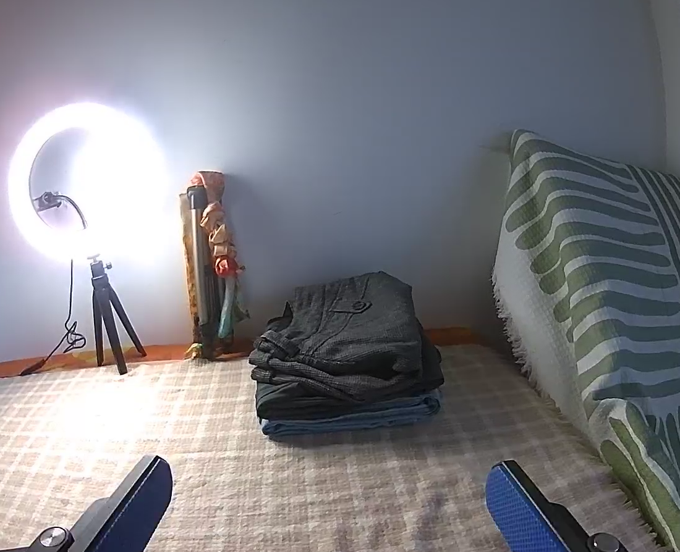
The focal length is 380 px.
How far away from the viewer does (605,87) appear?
638mm

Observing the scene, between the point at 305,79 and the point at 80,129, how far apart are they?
1.260 feet

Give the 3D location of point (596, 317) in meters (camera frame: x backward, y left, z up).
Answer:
(-0.463, -0.372, -0.042)

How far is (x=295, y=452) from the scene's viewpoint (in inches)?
16.25

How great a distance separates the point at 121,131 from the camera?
0.52 m

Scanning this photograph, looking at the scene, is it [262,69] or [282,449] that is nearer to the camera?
[282,449]

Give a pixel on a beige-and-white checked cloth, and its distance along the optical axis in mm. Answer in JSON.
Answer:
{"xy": [259, 536], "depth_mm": 294}

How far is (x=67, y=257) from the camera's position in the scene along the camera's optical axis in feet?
1.81

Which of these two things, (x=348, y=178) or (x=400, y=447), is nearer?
(x=400, y=447)

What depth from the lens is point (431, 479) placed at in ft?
1.20

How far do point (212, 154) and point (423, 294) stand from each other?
466 millimetres

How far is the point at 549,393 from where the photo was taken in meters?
0.52

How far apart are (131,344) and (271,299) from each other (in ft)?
0.99

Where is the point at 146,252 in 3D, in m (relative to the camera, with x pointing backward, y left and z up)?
(-0.637, 0.350, 0.055)

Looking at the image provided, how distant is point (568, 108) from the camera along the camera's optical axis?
2.136 ft

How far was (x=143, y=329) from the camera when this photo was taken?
67.8cm

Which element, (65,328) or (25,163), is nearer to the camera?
(25,163)

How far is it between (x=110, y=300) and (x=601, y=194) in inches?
34.92
